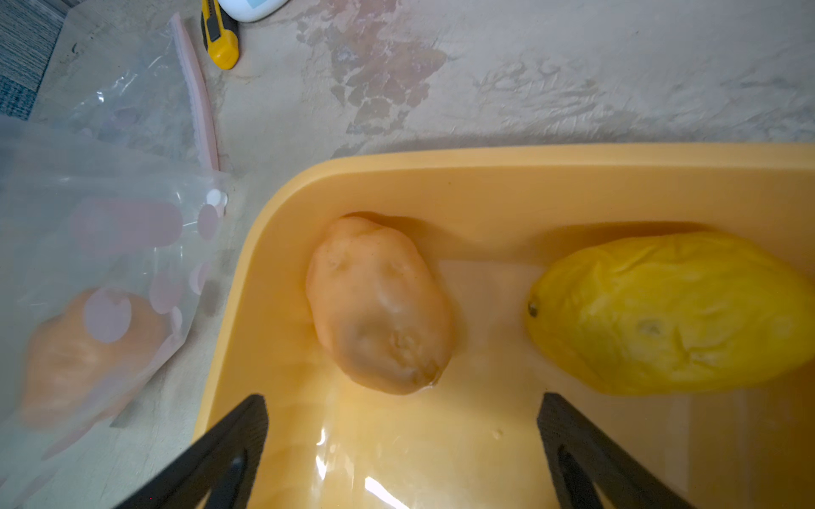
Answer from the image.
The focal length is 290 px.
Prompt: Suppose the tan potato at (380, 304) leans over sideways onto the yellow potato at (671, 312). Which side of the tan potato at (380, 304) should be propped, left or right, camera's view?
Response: Right

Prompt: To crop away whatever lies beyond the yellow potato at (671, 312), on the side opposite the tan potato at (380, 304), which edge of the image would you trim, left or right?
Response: Right

